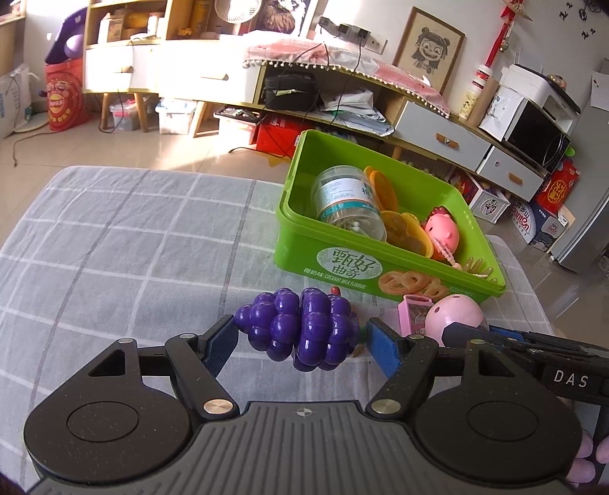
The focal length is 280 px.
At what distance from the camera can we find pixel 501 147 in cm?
102.3

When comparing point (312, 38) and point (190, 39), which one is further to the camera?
point (312, 38)

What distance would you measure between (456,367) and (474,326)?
0.098 m

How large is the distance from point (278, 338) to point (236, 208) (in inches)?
8.26

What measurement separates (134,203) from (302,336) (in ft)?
0.831

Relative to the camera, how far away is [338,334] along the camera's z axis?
130 millimetres

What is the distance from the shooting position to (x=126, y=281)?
8.29 inches

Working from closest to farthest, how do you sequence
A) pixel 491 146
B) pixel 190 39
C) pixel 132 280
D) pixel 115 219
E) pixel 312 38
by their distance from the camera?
1. pixel 132 280
2. pixel 115 219
3. pixel 190 39
4. pixel 312 38
5. pixel 491 146

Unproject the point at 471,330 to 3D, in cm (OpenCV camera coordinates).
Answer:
(10.4, 4.5, 15.1)

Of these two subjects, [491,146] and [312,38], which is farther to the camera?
[491,146]

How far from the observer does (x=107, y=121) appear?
0.927 meters

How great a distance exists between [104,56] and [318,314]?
1255 mm

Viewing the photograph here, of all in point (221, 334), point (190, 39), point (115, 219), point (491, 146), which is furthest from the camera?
point (491, 146)

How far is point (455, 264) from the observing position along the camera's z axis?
0.926ft

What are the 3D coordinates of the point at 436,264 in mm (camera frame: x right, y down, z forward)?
(117, 6, 233)

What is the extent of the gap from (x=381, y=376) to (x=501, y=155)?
1335 mm

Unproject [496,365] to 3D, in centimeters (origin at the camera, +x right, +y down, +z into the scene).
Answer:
(6.4, 3.6, 7.4)

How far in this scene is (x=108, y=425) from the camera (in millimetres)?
43

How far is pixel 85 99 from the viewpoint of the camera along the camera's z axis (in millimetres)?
904

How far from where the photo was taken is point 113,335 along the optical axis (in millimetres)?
178

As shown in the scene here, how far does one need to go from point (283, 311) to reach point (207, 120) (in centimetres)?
115.0

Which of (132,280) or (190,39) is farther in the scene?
(190,39)

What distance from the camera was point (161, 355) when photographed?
0.285 ft
